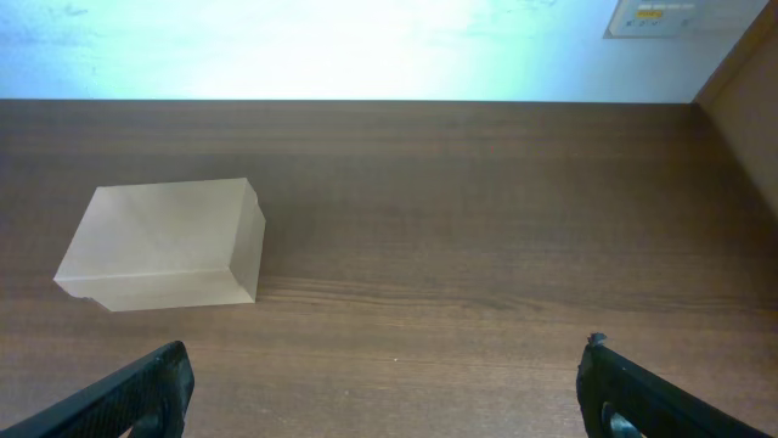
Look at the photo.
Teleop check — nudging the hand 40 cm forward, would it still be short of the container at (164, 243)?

No

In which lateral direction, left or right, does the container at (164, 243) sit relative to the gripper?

Left

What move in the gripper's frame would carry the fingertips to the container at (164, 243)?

Left 25.6 cm, then down 14.4 cm, then forward 32.4 cm

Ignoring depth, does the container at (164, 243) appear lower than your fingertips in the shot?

No

